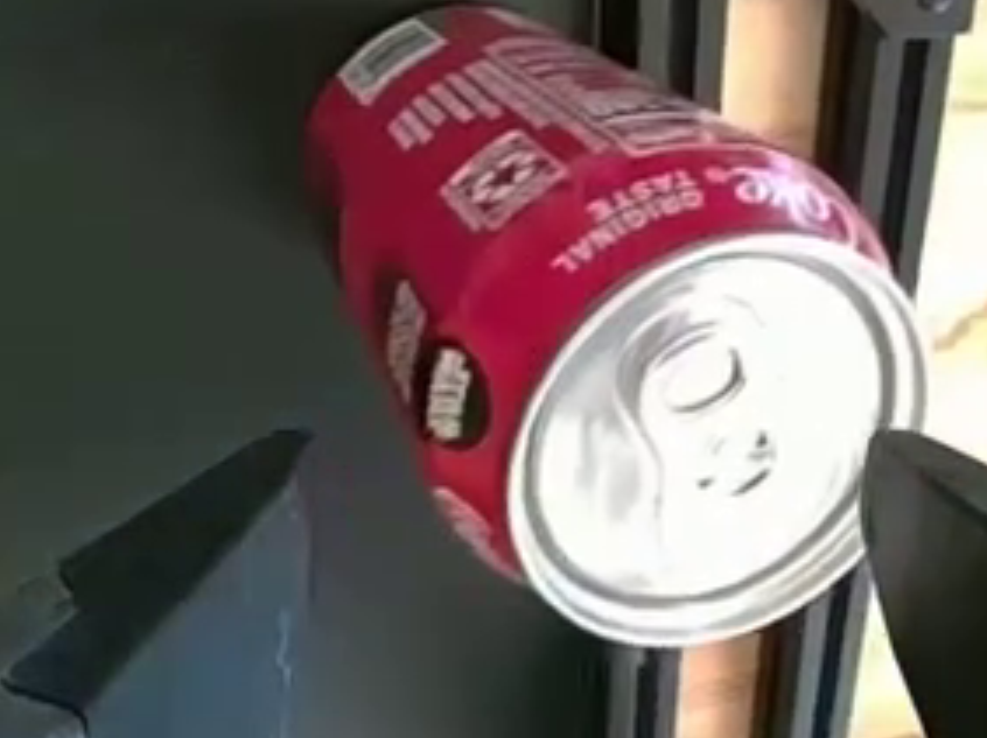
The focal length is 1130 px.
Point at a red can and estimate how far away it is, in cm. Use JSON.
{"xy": [631, 313], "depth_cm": 11.9}
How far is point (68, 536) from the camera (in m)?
0.241
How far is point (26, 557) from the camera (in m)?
0.240
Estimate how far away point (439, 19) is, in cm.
21.1
